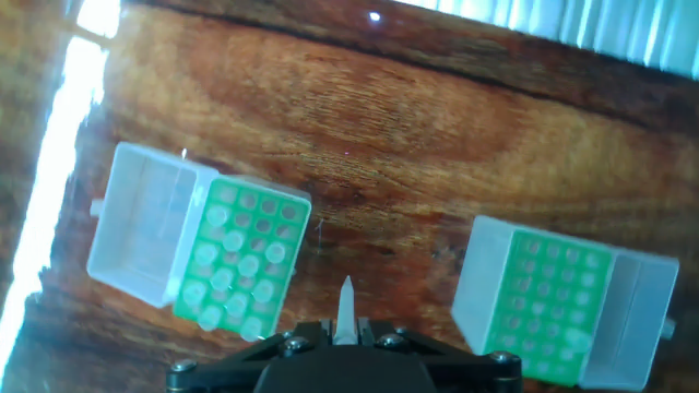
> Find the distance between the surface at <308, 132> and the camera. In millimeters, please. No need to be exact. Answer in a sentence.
In this image, the depth of the surface at <308, 132> is roughly 430 mm.
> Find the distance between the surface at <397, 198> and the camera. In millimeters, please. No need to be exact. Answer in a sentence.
In this image, the depth of the surface at <397, 198> is roughly 433 mm.
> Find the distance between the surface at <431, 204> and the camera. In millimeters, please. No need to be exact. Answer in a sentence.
In this image, the depth of the surface at <431, 204> is roughly 434 mm.
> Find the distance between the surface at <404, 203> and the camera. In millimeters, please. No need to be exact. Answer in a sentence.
In this image, the depth of the surface at <404, 203> is roughly 434 mm.
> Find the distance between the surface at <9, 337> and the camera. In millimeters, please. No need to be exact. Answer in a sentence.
In this image, the depth of the surface at <9, 337> is roughly 455 mm.
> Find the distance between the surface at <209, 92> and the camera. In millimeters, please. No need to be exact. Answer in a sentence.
In this image, the depth of the surface at <209, 92> is roughly 434 mm.
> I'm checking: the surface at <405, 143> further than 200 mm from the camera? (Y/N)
Y
